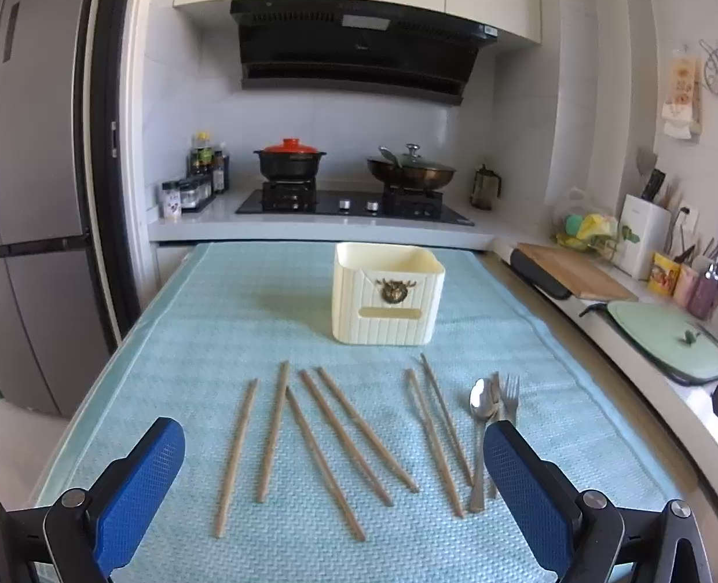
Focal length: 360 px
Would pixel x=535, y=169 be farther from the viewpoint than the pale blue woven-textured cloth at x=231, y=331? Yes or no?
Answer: yes
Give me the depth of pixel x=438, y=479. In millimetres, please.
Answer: ~326 millimetres
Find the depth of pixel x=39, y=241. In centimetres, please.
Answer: ~76.2 centimetres
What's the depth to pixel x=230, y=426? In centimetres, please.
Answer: ~36.4 centimetres
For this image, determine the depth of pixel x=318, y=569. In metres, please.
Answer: ~0.223 metres
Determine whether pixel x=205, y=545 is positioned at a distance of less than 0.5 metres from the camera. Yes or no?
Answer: yes
